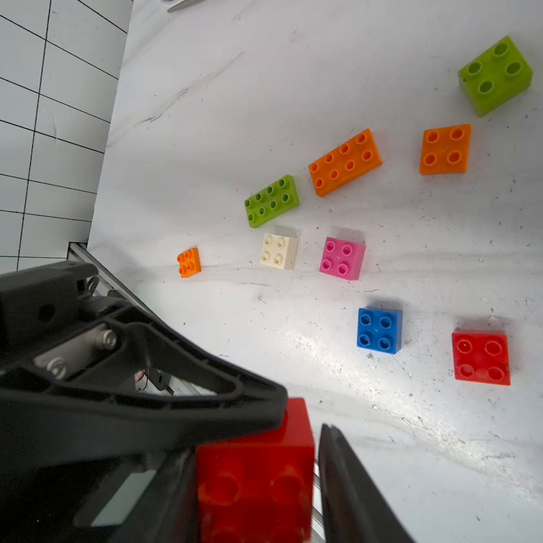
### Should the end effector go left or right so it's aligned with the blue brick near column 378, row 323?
Right, judging by the image.

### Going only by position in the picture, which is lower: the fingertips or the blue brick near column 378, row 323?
In the picture, the fingertips appear lower than the blue brick near column 378, row 323.

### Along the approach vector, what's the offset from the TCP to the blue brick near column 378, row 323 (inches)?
Something like 6 in.

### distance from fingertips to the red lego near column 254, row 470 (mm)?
19 mm from the fingertips.

